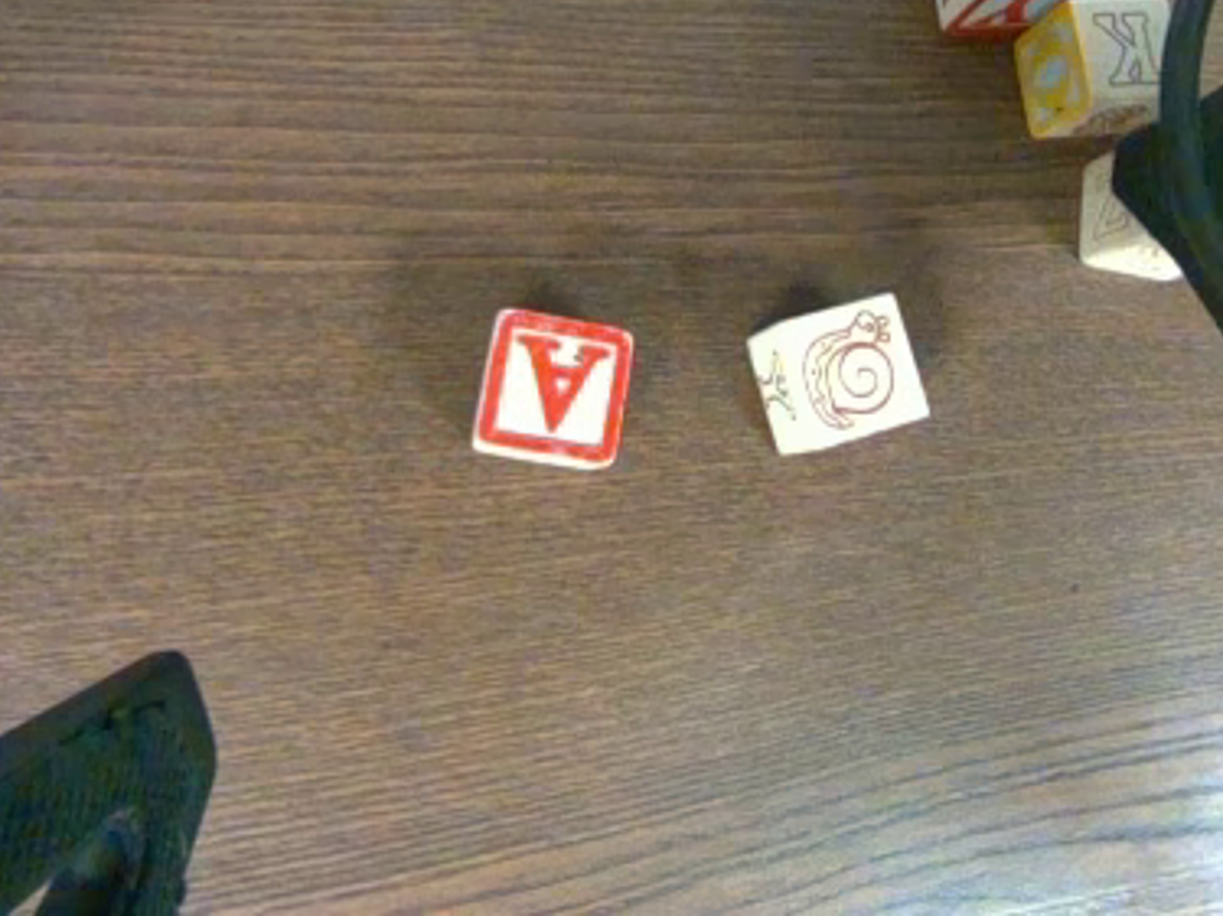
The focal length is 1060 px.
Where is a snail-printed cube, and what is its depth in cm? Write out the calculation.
Location: (839, 379)
Opposite edges: (764, 397), (911, 353)
Span in the image = √((911 − 764)² + (397 − 353)²) = 153 px
Real span ≈ 3.6 cm
Depth = focal length × real span / span in the image = 1060 × 3.6 / 153 = 24.9 cm
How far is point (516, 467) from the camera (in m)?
0.253
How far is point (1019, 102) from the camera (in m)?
0.303
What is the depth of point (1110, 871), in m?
0.275
